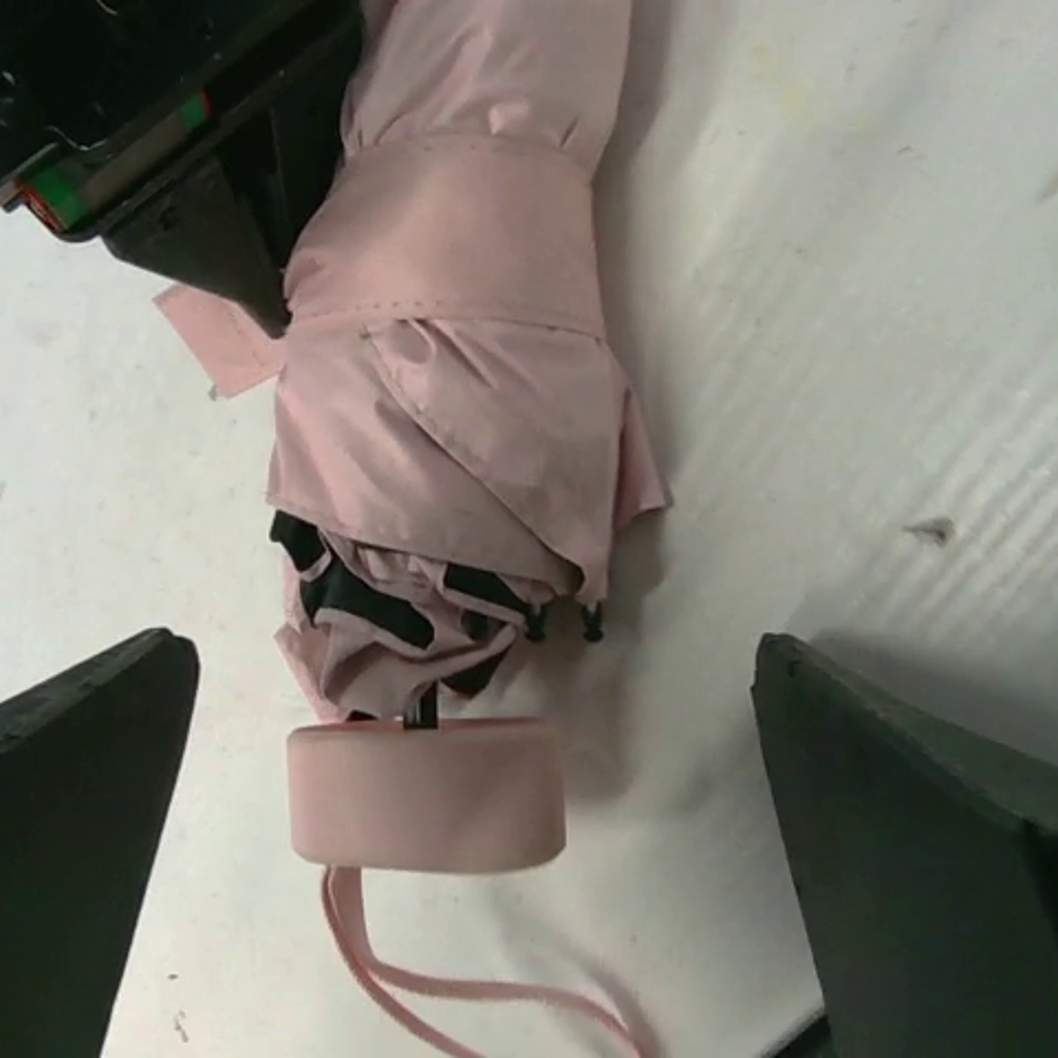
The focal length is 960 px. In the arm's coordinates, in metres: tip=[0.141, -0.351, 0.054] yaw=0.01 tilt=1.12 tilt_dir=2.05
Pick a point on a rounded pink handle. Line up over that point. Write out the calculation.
Rounded pink handle: at (426, 790)
Spot straight below the gripper: (549, 644)
Gap right in the image: about -0.010 m
Gap up in the image: about -0.024 m
Image right, in the arm's axes = (cos(yaw), sin(yaw)) = (cos(0.01), sin(0.01)) = (1.000, 0.010)
Image up, in the arm's axes = (-sin(yaw), cos(yaw)) = (-0.010, 1.000)
Move = gap right * image right + gap up * image up = -0.010 * (1.000, 0.010) + (-0.024) * (-0.010, 1.000) = (-0.010, -0.024) m
Goal = tip + move = (0.141, -0.351) + (-0.010, -0.024) = (0.131, -0.375) m
Length of the move = sqrt((-0.010)^2 + (-0.024)^2) = 0.026 m
Lined up already (within 0.02 m)? 0.026 >= 0.02, so no
